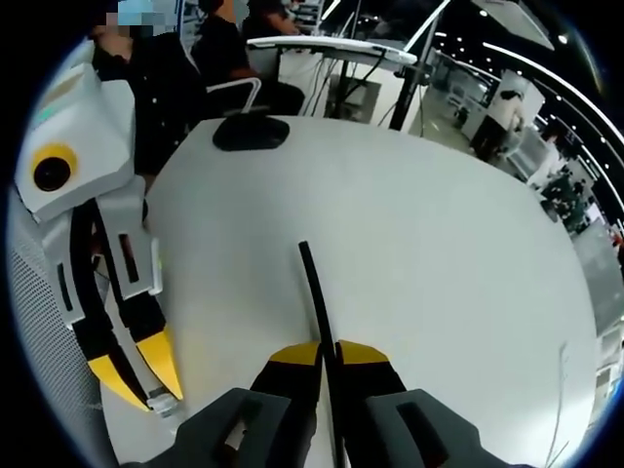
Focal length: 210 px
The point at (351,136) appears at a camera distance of 28 cm.
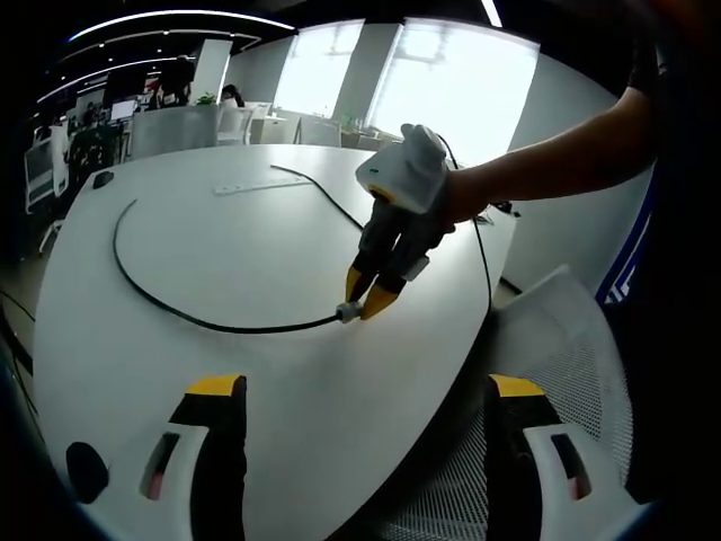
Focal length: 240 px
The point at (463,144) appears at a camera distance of 211 cm.
